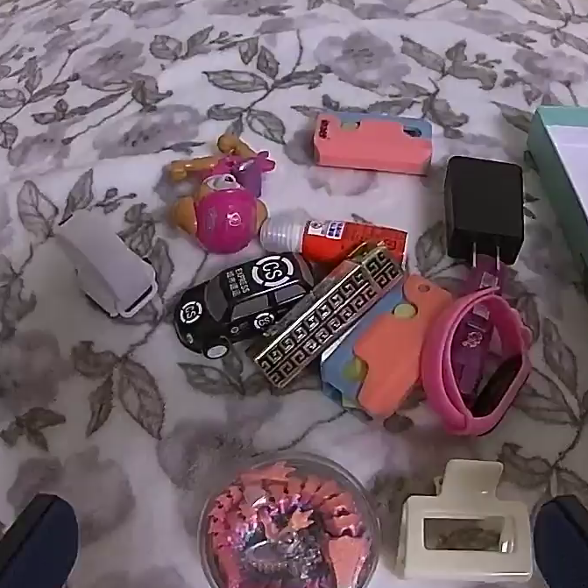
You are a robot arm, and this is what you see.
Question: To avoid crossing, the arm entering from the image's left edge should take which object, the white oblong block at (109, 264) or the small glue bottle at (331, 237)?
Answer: the white oblong block

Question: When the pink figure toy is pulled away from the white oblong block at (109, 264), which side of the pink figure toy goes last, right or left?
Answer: left

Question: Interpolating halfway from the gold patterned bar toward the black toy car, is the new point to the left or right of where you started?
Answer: left

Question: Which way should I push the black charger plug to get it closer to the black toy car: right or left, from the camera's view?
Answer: left

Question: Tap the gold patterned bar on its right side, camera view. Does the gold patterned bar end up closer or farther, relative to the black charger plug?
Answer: farther

